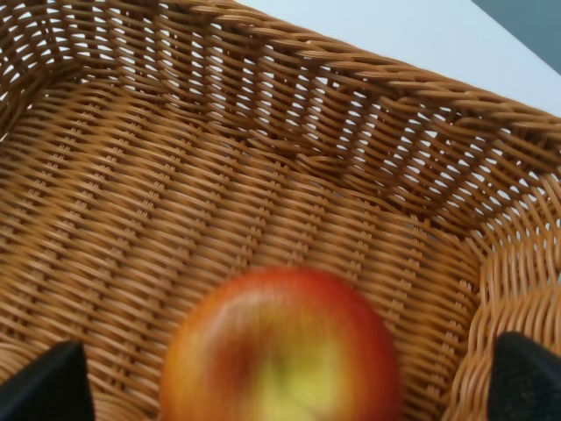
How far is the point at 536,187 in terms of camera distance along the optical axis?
22.9 cm

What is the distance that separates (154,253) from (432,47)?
19.9 cm

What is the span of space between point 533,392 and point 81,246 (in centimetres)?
20.4

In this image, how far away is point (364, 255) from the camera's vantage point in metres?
0.26

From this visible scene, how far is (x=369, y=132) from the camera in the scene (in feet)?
0.81

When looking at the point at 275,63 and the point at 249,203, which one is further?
the point at 249,203

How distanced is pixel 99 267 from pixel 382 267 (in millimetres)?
132

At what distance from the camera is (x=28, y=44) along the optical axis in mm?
265

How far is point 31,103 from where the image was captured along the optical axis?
276 millimetres

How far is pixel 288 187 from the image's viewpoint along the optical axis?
269 millimetres

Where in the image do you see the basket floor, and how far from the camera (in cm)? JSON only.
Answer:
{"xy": [219, 202], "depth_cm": 26.1}

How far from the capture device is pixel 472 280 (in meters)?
0.25

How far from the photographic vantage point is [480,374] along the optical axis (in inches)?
8.54

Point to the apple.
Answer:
[280,351]

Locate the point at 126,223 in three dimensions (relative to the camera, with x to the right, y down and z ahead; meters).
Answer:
(-0.072, 0.004, 0.253)

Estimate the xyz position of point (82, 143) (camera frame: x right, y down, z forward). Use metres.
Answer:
(-0.099, -0.036, 0.269)

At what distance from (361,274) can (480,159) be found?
7.4cm

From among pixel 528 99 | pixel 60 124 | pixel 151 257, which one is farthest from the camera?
pixel 528 99

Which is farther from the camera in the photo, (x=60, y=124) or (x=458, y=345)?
(x=60, y=124)
